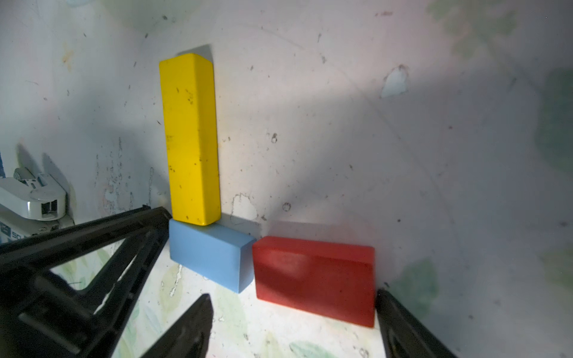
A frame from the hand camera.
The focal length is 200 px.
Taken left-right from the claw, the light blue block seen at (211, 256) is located 0.046 m left.
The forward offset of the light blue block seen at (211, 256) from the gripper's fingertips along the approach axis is 0.026 m.
